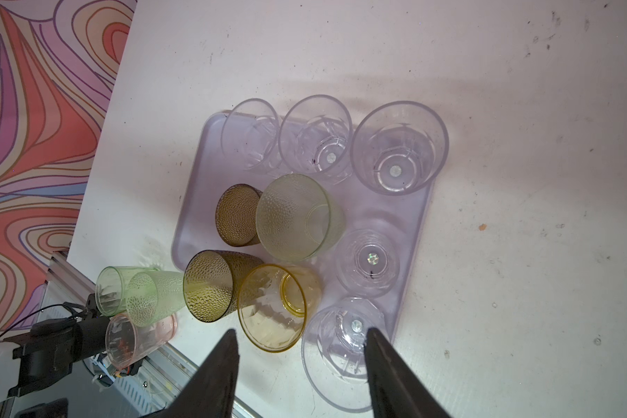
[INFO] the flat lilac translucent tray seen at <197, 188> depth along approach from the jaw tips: 33.7 cm.
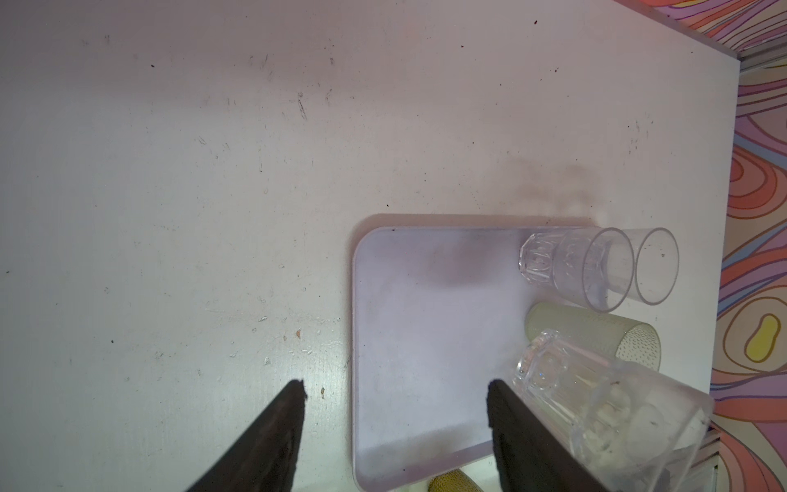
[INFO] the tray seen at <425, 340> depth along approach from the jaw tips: 17.0 cm.
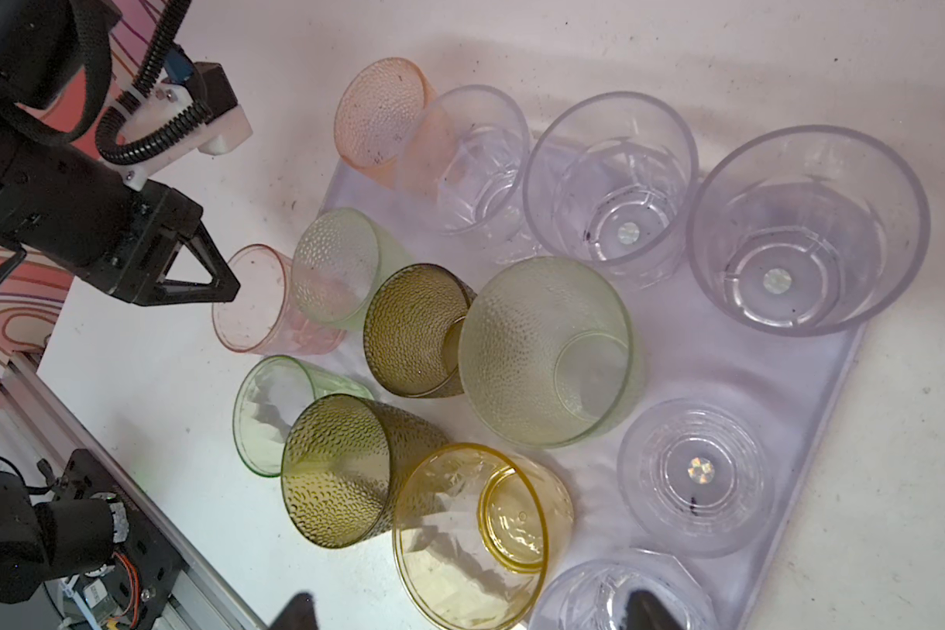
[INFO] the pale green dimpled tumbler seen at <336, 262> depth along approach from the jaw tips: 25.5 cm.
